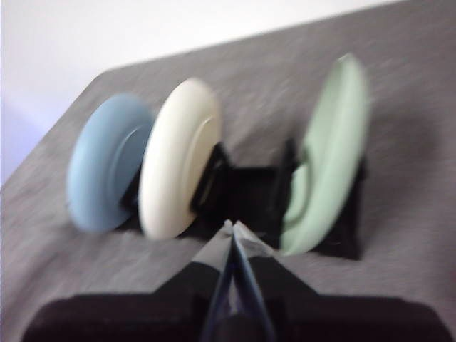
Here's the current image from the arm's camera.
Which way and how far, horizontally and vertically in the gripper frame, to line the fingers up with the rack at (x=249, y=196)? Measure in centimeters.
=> In the gripper's frame, pointing the fingers straight at the rack at (x=249, y=196) calls for a shift of 2.3 centimeters to the right and 12.3 centimeters down.
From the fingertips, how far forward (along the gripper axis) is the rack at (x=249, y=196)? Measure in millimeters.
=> Along the gripper's pointing direction, the rack at (x=249, y=196) lies ahead of the fingertips by 287 millimeters.
